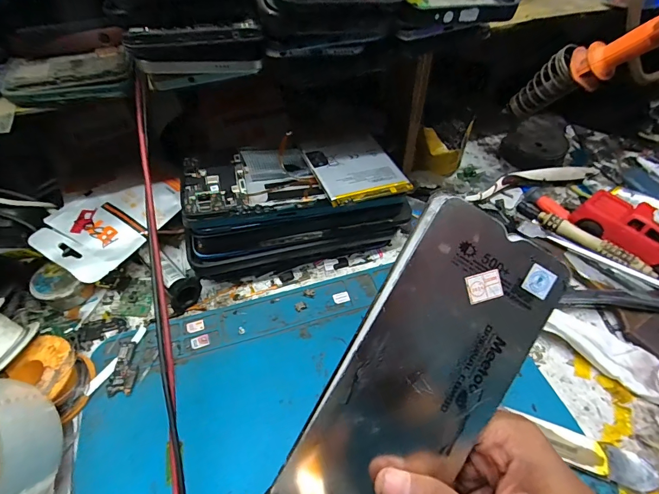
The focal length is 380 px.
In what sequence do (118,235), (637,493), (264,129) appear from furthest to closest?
(264,129) > (118,235) > (637,493)

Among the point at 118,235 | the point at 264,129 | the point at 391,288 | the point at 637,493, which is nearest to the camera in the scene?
the point at 391,288

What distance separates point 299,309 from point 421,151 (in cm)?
19.7

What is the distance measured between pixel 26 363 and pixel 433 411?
0.826 ft

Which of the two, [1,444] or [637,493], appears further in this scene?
[637,493]

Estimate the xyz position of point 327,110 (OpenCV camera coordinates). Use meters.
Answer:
(-0.002, -0.127, 0.352)

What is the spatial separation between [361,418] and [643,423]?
0.659 feet

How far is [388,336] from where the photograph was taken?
161 millimetres

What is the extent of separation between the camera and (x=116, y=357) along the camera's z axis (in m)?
0.269

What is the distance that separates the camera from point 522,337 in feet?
0.554

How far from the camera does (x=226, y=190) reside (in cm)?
26.4

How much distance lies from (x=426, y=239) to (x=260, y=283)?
0.186 metres

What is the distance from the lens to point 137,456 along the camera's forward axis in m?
0.229

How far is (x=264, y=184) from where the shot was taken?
0.278m

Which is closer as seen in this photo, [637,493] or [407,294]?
[407,294]

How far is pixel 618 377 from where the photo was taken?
0.824 feet

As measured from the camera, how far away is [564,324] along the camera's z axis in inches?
10.44

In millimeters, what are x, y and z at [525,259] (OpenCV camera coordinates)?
(86, 5, 166)

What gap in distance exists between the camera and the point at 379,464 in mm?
168

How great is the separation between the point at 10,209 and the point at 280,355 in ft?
0.760

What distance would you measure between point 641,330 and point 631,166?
226 millimetres

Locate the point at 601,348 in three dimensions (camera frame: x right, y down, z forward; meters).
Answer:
(0.183, 0.068, 0.255)

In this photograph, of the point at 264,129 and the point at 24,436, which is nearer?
the point at 24,436
